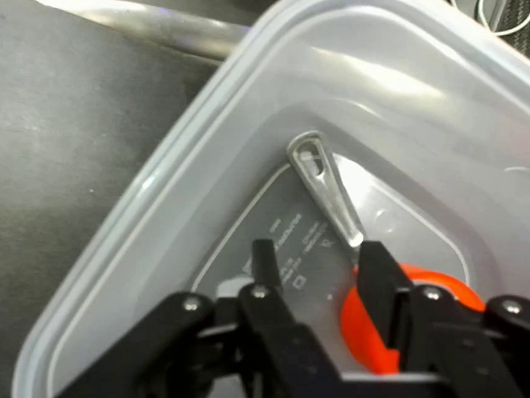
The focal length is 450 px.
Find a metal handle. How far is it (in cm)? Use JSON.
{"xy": [326, 187], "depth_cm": 20.8}
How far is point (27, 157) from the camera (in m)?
0.213
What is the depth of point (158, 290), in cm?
20.7
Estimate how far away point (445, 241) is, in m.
0.214
